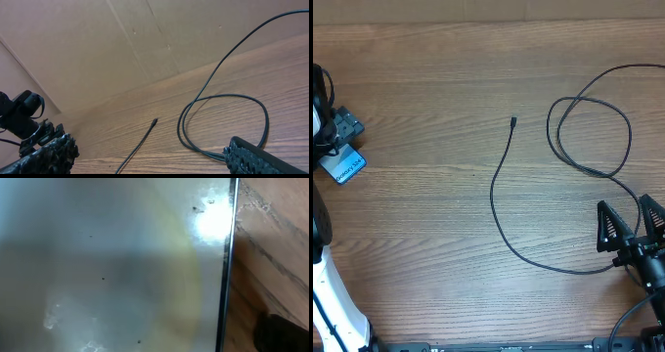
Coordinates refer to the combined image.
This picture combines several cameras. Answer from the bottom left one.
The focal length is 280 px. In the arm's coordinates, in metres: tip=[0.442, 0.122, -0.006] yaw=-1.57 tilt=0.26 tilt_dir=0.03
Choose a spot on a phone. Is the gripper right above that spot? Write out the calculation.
Phone: pixel (101, 218)
Spot straight below the gripper: (125, 325)
Error right in the image ~ -0.007 m
Error up in the image ~ 0.038 m
Image right, in the arm's axes = (cos(yaw), sin(yaw)) = (cos(-1.57), sin(-1.57)) = (0.001, -1.000)
Image up, in the arm's axes = (-sin(yaw), cos(yaw)) = (1.000, 0.001)
Move = error right * image right + error up * image up = -0.007 * (0.001, -1.000) + 0.038 * (1.000, 0.001) = (0.038, 0.007) m
Target = tip + move = (0.442, 0.122) + (0.038, 0.007) = (0.480, 0.129) m
Length of the move = sqrt(0.038**2 + 0.007**2) = 0.039 m
Lined up (within 0.02 m)? 0.039 >= 0.02, so no
